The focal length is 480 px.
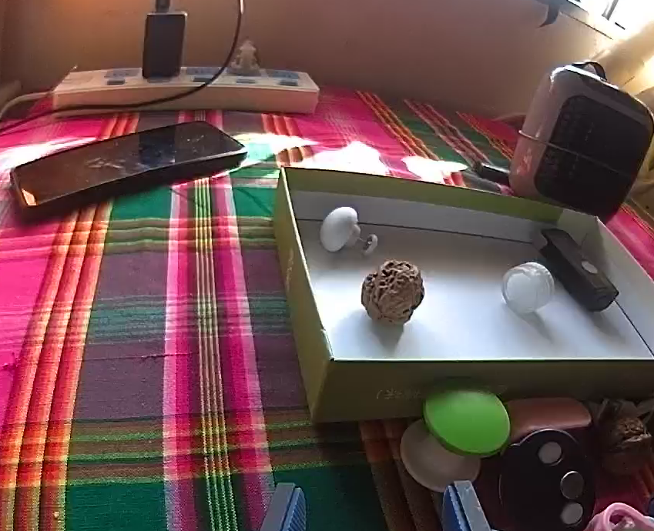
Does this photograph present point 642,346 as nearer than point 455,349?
No

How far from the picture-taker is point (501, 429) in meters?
0.15

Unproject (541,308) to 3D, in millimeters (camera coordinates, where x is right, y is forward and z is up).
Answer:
(129, 267, -22)

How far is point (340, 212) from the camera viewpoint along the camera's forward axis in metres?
0.26

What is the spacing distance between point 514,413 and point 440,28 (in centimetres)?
54.8

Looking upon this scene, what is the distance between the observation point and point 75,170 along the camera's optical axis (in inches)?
10.97

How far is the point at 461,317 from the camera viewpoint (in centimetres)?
24.2

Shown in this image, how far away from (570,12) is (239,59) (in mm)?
466

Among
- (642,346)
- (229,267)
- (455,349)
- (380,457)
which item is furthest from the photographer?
(642,346)

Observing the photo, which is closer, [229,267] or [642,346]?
[229,267]

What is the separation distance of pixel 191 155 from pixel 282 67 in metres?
0.31

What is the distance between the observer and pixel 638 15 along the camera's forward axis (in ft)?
1.81

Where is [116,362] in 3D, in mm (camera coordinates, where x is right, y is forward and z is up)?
(-88, 181, -36)

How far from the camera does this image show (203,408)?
0.17 m

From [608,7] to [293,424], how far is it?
2.453 ft

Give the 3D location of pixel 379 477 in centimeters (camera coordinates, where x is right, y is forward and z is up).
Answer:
(1.9, 16.1, -7.7)

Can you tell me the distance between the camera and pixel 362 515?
0.15 metres

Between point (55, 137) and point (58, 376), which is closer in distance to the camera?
point (58, 376)

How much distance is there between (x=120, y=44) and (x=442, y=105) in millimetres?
423

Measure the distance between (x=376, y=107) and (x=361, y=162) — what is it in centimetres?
19.1

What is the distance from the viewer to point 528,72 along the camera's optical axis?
60.6 centimetres

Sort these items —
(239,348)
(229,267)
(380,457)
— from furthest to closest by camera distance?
(229,267) > (239,348) > (380,457)

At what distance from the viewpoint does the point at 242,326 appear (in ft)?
0.69
